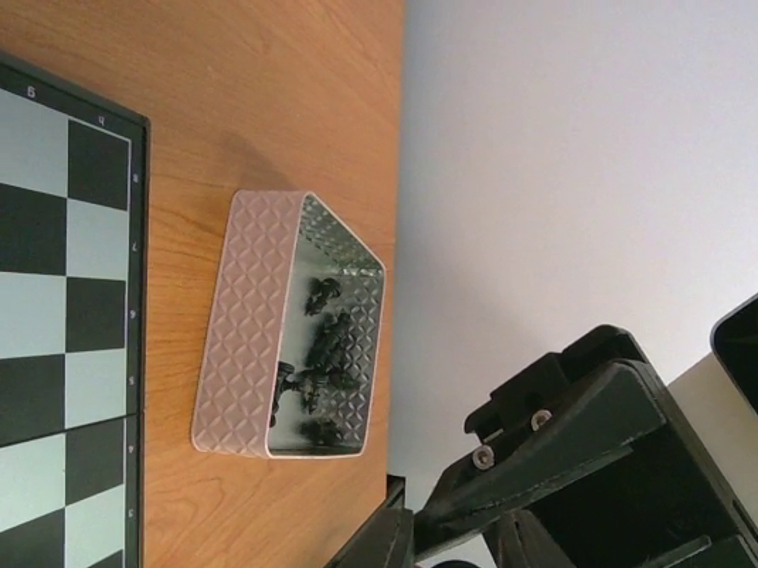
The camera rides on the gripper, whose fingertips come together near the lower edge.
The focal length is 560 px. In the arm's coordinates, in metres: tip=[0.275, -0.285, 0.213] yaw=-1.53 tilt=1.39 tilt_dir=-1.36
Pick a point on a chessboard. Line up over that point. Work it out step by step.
Chessboard: at (74, 149)
Going straight down, the gripper lands at: (438, 542)
Error right in the picture ≈ 0.120 m (measured parallel to the ground, though from here the point appears left of the landing spot)
Error up in the picture ≈ 0.076 m
Picture right, in the arm's axes = (cos(yaw), sin(yaw)) = (cos(-1.53), sin(-1.53)) = (0.041, -0.999)
Picture up, in the arm's axes = (-sin(yaw), cos(yaw)) = (0.999, 0.041)
Move = error right · picture right + error up · picture up = 0.120 · (0.041, -0.999) + 0.076 · (0.999, 0.041) = (0.081, -0.117) m
Goal = tip + move = (0.275, -0.285) + (0.081, -0.117) = (0.356, -0.402) m
Distance to move = √(0.081² + (-0.117)²) = 0.142 m
Lined up to begin with (within 0.02 m)? 0.142 ≥ 0.02, so no
